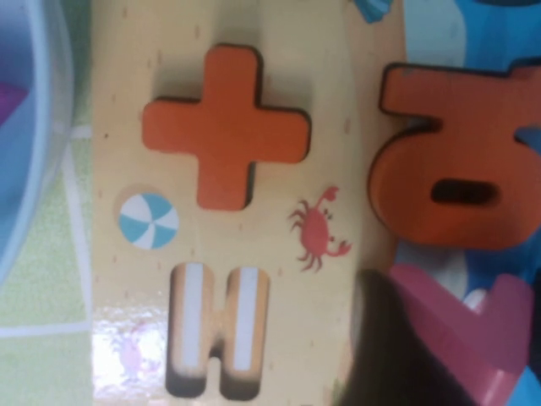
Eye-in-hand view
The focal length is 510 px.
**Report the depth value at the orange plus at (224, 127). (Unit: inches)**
It's roughly 4.3 in from the lens.

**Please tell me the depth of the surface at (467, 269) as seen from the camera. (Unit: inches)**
About 4.9 in.

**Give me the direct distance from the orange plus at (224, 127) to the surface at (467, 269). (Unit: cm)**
I get 6.8 cm.

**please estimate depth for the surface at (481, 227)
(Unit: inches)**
Close to 4.5 in.

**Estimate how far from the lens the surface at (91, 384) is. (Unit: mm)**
It's roughly 133 mm from the lens.

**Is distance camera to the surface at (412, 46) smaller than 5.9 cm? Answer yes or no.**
no

